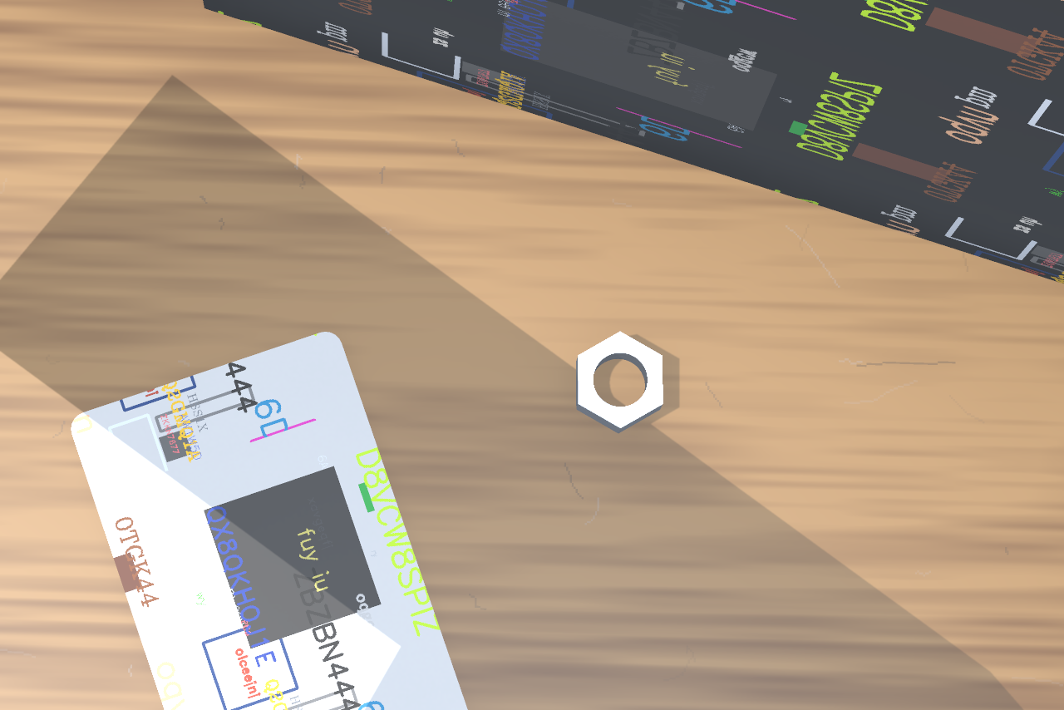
Input: how far away is the nut at pixel (632, 355) from the camera in this shot
In cm, please.
Output: about 86.2 cm
Input: how far away is pixel (43, 1) from the camera in this shot
In cm, please.
Output: about 87.7 cm
Input: how far away is pixel (341, 381) from the camera in this shot
In cm, please.
Output: about 86.8 cm
Input: how far away is pixel (683, 261) from the camera in this shot
In cm, please.
Output: about 87.4 cm
Input: how far away is pixel (760, 61) from the camera in this shot
In cm, please.
Output: about 77.2 cm
Input: how far away is pixel (401, 526) from the camera in this shot
In cm, please.
Output: about 86.4 cm
